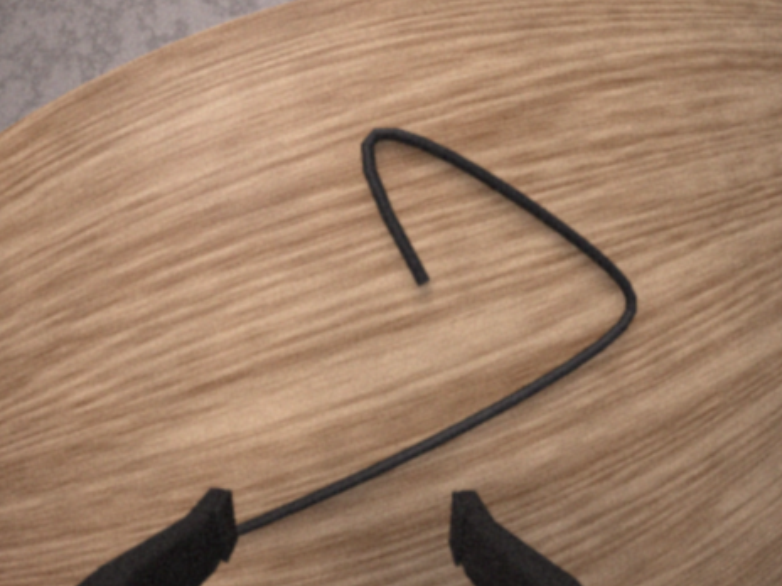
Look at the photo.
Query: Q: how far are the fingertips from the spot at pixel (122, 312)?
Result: 15.0 cm
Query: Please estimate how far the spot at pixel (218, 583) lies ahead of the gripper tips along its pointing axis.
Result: 7.1 cm
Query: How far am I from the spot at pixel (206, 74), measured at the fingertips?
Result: 21.2 cm
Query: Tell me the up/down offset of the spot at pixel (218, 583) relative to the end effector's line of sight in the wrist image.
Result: down 9.1 cm
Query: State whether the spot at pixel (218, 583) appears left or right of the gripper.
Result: left
